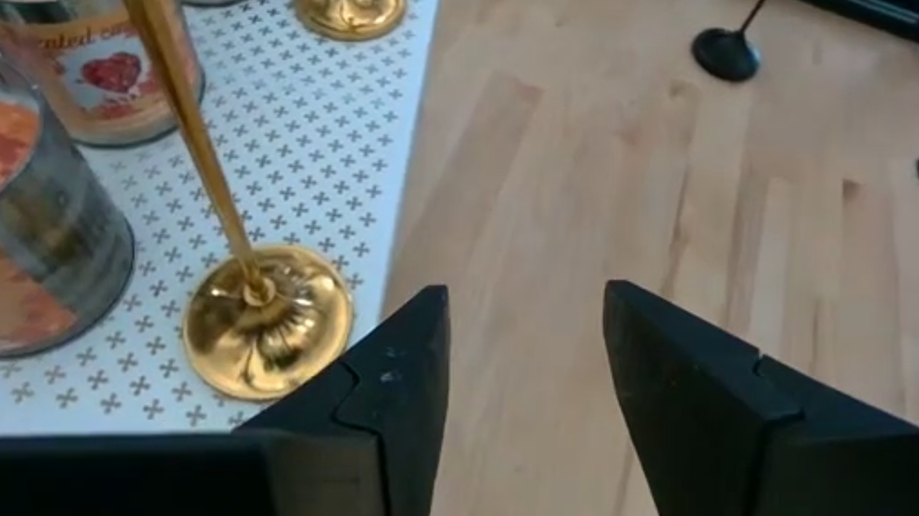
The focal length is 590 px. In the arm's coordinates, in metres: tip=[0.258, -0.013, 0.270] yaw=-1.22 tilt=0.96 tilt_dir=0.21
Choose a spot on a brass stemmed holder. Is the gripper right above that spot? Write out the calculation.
Brass stemmed holder: at (271, 311)
Going straight down, the gripper lands at: (390, 502)
Error right in the image ≈ -0.063 m
Error up in the image ≈ 0.045 m
Image right, in the arm's axes = (cos(yaw), sin(yaw)) = (cos(-1.22), sin(-1.22)) = (0.344, -0.939)
Image up, in the arm's axes = (-sin(yaw), cos(yaw)) = (0.939, 0.344)
Move = error right · image right + error up · image up = -0.063 · (0.344, -0.939) + 0.045 · (0.939, 0.344) = (0.021, 0.075) m
New position = tip + move = (0.258, -0.013) + (0.021, 0.075) = (0.279, 0.062) m
Distance to move = √(0.021² + 0.075²) = 0.078 m
Lined up (within 0.02 m)? 0.078 ≥ 0.02, so no
